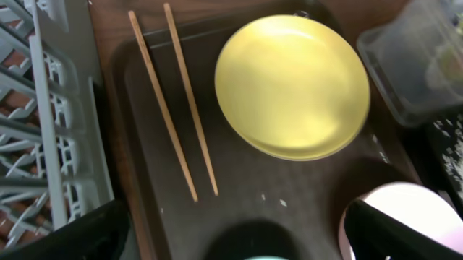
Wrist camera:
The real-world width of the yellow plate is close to 187 millimeters.
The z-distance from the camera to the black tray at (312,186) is 267 millimeters.
